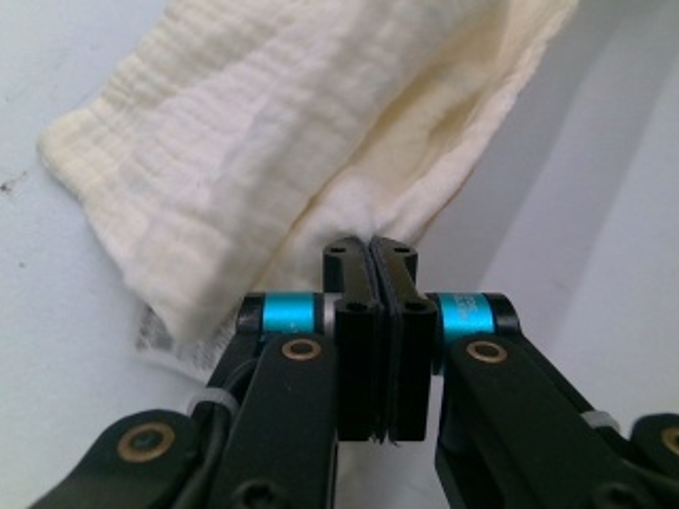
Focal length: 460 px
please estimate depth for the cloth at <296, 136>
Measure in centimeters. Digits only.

14.2

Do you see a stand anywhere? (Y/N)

N

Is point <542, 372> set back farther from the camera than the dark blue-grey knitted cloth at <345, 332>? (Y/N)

dark blue-grey knitted cloth not visible

